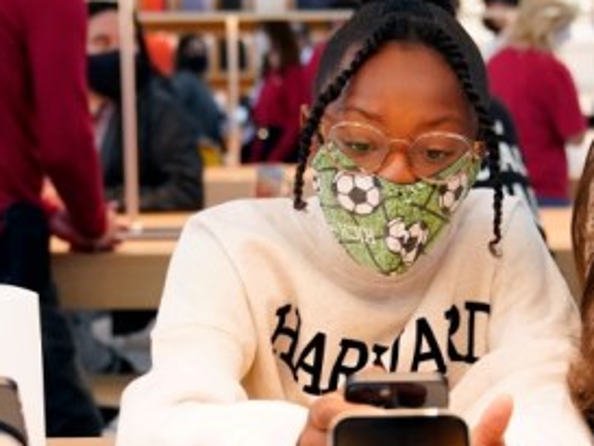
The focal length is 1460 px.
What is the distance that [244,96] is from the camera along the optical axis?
9.61m

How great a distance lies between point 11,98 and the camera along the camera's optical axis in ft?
10.0

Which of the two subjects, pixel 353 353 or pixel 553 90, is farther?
pixel 553 90

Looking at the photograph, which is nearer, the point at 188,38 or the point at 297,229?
the point at 297,229

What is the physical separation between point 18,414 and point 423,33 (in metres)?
0.59

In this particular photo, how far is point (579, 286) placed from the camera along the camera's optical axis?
1.54m

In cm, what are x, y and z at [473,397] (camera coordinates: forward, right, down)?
(143, 17, 17)

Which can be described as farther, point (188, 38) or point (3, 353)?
point (188, 38)

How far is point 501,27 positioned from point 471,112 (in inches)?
208

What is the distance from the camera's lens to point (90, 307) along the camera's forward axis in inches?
130

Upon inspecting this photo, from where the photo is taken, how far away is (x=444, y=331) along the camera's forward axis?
148 centimetres

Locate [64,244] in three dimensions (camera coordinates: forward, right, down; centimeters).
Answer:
(348, -55, 5)

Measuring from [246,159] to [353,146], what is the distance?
565cm

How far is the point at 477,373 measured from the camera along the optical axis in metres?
1.43

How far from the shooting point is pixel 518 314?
1.47 meters

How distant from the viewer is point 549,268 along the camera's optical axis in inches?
59.9

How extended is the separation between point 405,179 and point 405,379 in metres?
0.41

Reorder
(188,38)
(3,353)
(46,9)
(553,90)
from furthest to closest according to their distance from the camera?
(188,38) > (553,90) > (46,9) > (3,353)

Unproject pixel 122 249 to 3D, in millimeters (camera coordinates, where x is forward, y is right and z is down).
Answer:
(3336, -395, 60)

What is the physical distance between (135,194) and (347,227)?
7.85 ft

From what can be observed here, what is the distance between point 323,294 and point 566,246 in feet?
6.43

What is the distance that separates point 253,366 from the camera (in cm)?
148

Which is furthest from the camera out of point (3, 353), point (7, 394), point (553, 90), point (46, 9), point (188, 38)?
point (188, 38)
